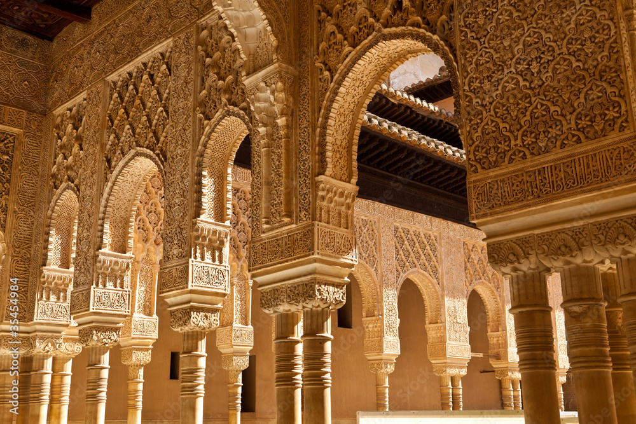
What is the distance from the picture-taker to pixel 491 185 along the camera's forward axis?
4086 mm

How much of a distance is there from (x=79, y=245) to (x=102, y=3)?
10.3ft

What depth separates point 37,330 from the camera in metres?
8.40

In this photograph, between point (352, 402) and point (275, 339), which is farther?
point (352, 402)

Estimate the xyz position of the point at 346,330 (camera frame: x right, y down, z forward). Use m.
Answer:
(0.64, 2.62, 14.57)

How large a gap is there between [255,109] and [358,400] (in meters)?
10.1

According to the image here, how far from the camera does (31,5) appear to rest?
27.3 feet

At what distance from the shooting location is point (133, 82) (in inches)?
306

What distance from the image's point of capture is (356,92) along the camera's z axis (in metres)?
5.48

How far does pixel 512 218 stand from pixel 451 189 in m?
9.25

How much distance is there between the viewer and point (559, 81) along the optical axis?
3893 mm

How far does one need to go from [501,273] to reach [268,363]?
31.5 feet

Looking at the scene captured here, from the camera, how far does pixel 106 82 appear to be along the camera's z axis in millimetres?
8180

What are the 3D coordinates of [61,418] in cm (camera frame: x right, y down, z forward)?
(-334, 269, 857)

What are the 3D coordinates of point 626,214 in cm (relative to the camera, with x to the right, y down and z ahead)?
(165, 1, 352)

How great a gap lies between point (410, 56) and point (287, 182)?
145 centimetres

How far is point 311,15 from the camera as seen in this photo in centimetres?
581

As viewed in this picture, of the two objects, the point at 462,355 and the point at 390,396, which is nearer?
the point at 462,355

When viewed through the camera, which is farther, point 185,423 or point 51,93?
point 51,93

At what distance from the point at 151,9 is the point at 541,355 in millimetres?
5995

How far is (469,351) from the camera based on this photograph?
40.1 feet

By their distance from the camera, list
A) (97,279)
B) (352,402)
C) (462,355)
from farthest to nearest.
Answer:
1. (352,402)
2. (462,355)
3. (97,279)

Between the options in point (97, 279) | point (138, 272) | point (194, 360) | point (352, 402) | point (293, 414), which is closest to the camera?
point (293, 414)
